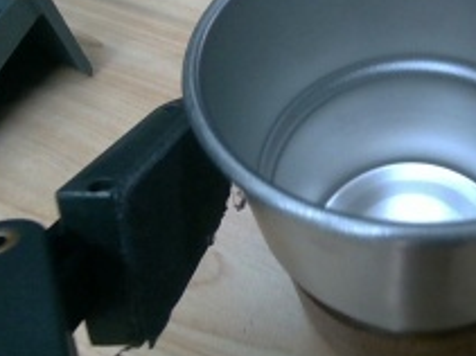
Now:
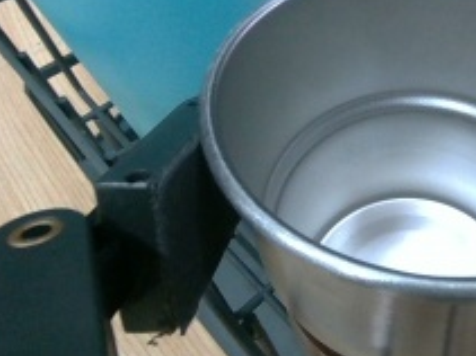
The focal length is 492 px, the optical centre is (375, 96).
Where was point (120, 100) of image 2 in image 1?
out of view
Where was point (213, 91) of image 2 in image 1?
on the gripper
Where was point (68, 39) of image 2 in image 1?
out of view
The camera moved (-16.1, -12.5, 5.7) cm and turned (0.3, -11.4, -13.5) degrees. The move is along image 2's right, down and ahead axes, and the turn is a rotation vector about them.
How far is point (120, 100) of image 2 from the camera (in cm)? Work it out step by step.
In image 1: out of view, so can't triangulate
Estimated depth ≈ 14.6 cm
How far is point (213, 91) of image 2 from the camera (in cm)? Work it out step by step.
In image 1: it moves with the camera, so can't triangulate
Estimated depth ≈ 7.5 cm
